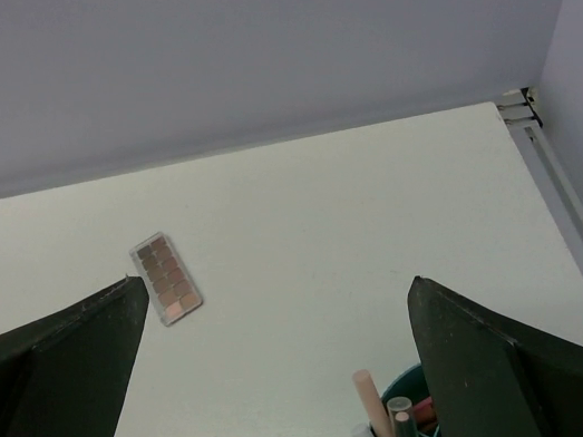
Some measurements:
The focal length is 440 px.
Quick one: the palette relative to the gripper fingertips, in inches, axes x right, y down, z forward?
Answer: [-5.3, 1.9, 15.6]
